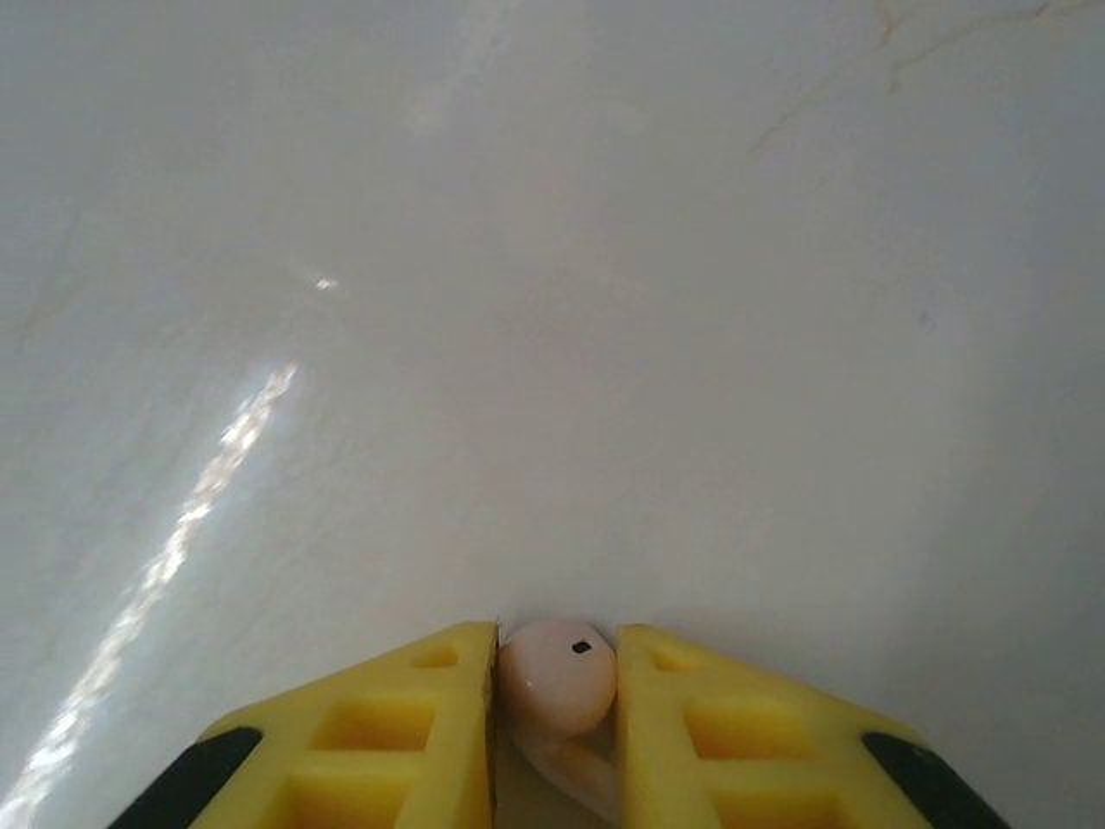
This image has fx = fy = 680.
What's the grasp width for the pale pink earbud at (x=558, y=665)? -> 1.2 cm
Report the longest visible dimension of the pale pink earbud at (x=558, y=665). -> 2.1 cm
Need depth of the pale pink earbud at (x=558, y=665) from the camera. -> 8.3 cm
